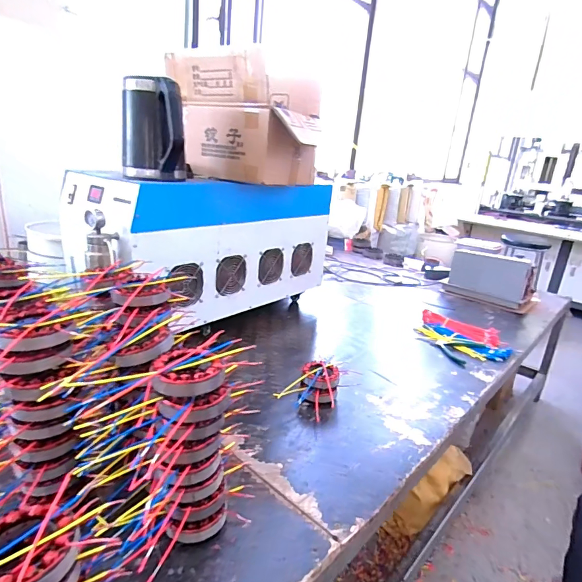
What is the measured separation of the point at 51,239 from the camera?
128.5 cm

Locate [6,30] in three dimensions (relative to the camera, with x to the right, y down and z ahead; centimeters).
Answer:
(-91.4, -83.8, 129.2)

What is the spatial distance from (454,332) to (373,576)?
0.713 m

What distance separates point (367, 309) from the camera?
1.531 metres

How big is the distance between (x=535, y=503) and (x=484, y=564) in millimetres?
350

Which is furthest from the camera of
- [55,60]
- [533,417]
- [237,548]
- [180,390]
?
[533,417]

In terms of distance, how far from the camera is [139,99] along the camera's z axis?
88.8cm

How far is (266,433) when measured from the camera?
2.514ft

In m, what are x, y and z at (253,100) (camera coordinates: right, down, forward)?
(-0.090, -0.462, 0.973)

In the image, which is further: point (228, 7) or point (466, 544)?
point (228, 7)

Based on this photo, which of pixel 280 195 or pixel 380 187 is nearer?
pixel 280 195

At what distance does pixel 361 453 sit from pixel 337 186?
7.026 ft

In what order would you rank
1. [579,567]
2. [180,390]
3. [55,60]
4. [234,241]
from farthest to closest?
[55,60]
[234,241]
[579,567]
[180,390]

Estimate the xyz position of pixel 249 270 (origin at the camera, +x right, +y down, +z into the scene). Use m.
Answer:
(-0.123, -0.059, 1.180)

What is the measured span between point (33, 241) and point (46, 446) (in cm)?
97.9

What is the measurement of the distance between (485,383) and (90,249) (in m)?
0.991

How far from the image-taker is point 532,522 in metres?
1.268

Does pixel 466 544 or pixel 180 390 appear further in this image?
pixel 466 544

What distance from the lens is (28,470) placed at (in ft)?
1.728

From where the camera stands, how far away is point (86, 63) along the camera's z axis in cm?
156.1

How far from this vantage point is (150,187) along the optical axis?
2.895 feet

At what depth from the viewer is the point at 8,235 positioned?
143.9cm

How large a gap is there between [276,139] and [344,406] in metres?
0.659
